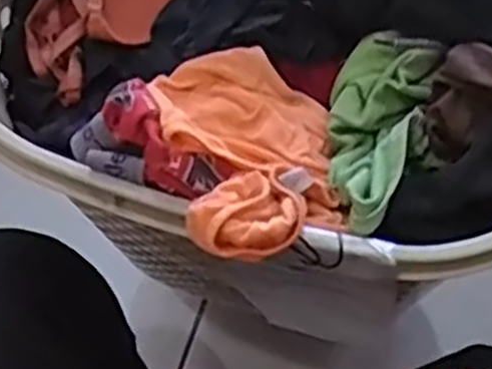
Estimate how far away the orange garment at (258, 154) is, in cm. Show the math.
Endpoints: (224, 51), (279, 253)
Actual span ~ 13.1 cm
Apparent span = sqrt((279 - 224)**2 + (253 - 51)**2) = 209 px
Focal length ~ 780 px
Distance = focal length * actual span / apparent span = 780 * 13.1 / 209 = 48.9 cm
